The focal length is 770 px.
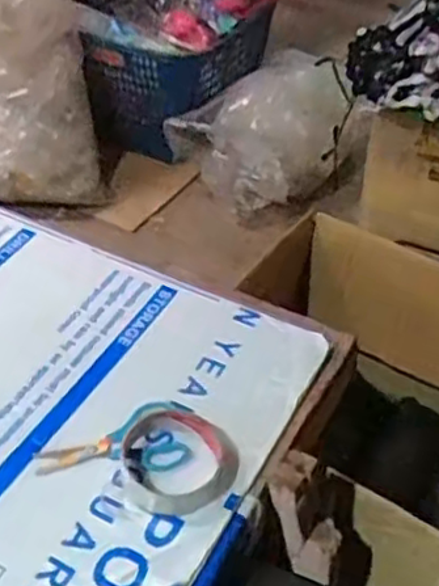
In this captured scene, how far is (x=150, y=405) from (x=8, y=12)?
0.982 meters

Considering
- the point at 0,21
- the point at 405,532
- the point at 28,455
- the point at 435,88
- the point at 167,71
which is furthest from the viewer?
the point at 167,71

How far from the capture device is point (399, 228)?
149.8cm

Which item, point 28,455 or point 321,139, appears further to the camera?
point 321,139

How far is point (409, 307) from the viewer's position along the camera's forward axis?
98.0cm

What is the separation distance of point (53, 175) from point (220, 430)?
0.997 meters

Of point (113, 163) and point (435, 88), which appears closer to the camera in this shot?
point (435, 88)

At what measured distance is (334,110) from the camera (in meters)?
1.461

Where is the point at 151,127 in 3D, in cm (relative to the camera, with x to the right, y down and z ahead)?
(-14.3, -34.7, 159.5)

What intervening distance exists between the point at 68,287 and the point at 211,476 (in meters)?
0.265

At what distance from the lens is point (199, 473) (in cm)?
62.3

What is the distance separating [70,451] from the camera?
0.645 metres

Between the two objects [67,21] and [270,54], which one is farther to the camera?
[270,54]

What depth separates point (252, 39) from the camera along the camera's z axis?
1.627 meters

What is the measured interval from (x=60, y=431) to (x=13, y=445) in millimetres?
39

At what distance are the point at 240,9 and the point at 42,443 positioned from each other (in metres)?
1.221

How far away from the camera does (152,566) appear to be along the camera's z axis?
1.876 feet

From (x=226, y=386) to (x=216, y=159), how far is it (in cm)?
90.1

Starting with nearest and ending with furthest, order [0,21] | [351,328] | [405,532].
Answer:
[405,532]
[351,328]
[0,21]

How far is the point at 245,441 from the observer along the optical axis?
2.141ft

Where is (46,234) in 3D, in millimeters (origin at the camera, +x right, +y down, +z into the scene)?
(-187, -64, 829)

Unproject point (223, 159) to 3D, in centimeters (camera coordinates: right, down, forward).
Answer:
(0.8, -26.6, 151.8)

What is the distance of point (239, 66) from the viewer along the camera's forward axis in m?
1.657
